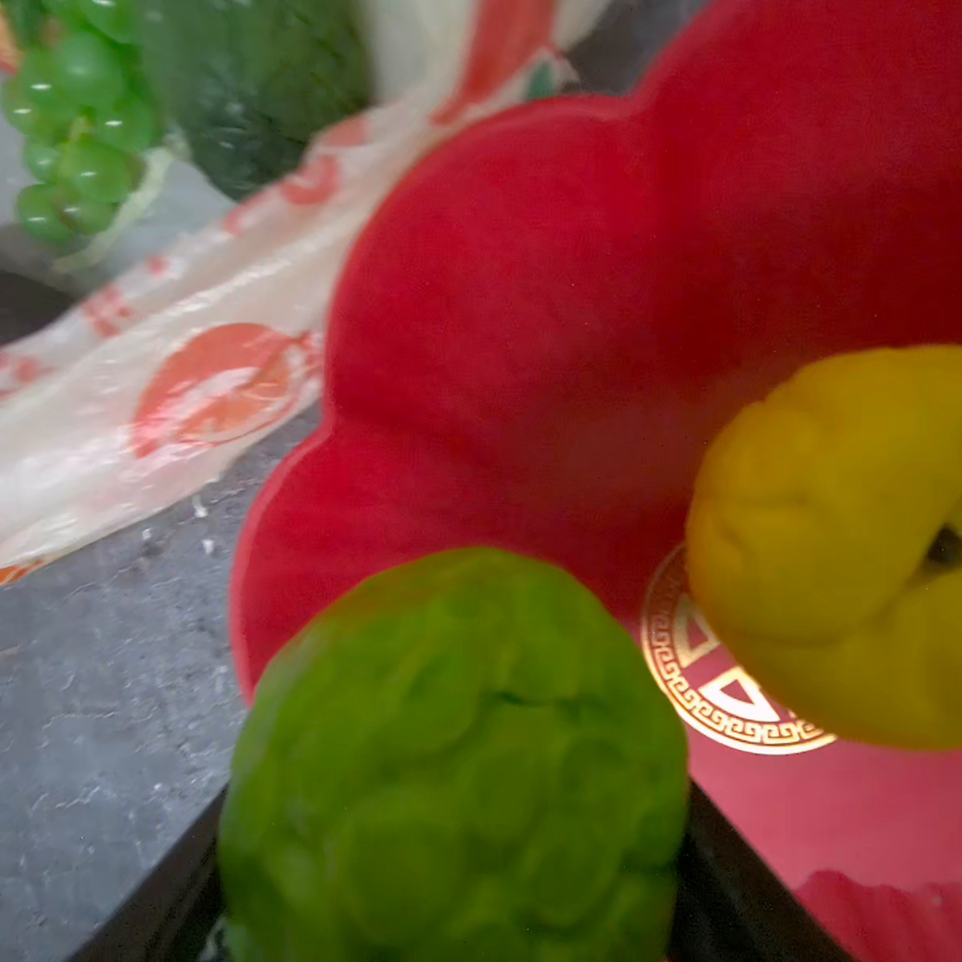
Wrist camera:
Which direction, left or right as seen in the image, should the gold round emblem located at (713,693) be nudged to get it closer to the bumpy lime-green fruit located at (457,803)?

left

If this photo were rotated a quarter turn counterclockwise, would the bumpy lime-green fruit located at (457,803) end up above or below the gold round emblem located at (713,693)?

below

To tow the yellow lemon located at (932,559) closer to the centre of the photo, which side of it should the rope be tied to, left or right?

left

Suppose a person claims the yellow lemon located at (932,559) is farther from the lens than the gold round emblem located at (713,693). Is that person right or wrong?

wrong

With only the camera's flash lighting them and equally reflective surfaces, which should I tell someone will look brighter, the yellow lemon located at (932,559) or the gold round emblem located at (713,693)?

the yellow lemon

